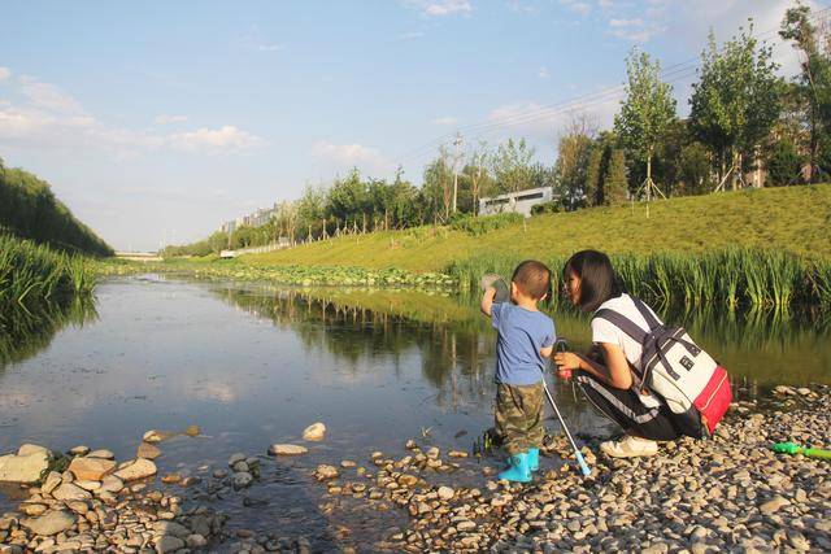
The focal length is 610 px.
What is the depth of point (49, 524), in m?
3.729
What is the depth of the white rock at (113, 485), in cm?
438.3
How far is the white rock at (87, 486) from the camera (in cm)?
432.8
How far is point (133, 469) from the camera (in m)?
4.648
